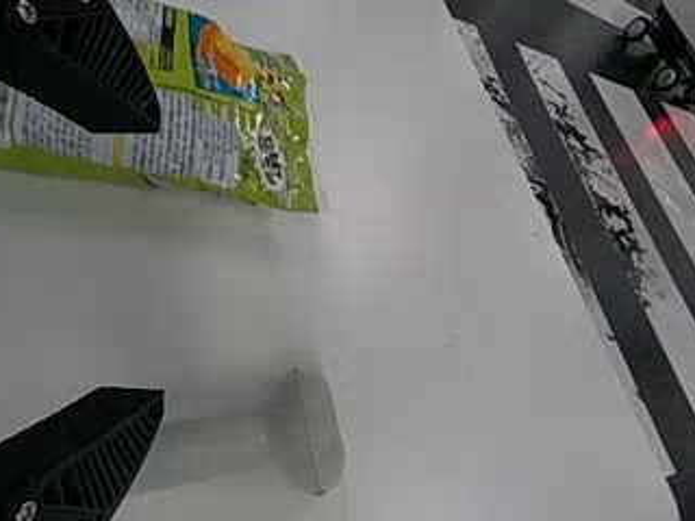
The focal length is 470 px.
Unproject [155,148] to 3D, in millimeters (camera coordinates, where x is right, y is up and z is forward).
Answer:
(-119, 69, 288)

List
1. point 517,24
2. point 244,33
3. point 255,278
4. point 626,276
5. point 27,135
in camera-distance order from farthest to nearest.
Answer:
point 517,24
point 626,276
point 244,33
point 255,278
point 27,135

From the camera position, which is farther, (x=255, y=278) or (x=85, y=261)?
(x=255, y=278)

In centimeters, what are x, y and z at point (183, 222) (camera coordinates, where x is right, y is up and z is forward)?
(-11.6, 2.7, 33.0)

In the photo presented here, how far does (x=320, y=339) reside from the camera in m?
0.343

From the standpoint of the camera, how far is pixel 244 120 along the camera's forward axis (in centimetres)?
32.8

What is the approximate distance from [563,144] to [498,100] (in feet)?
1.465

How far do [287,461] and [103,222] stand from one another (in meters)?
0.192

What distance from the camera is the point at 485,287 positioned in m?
0.462

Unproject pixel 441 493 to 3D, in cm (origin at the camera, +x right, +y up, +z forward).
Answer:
(6.7, -16.7, 33.8)

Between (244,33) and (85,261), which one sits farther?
(244,33)

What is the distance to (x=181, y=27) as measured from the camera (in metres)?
0.329

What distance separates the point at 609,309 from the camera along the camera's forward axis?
1.976m

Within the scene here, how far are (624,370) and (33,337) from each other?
2.053 m

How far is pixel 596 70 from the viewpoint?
3233 millimetres

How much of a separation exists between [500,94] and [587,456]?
2.241 metres

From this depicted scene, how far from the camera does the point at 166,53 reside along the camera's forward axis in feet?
1.039

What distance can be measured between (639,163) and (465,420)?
10.062 feet

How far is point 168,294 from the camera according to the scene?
301 millimetres

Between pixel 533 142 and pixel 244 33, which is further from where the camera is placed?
pixel 533 142

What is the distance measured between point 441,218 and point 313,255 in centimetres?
16.4

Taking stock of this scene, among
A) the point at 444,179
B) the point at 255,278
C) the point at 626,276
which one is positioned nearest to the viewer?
the point at 255,278

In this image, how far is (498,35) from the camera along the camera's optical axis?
2666mm
